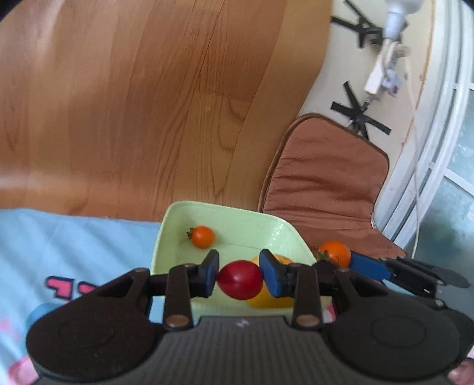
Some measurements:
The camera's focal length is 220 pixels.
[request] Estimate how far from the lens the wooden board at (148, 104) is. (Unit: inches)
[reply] 10.5 in
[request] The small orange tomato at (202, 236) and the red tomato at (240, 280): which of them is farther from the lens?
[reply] The small orange tomato
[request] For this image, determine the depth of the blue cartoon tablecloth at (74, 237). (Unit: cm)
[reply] 22.4 cm
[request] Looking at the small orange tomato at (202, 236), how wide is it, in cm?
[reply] 3.6 cm
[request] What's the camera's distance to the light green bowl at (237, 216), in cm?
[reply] 31.5 cm
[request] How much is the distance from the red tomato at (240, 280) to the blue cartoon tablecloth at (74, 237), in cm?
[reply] 23.6 cm
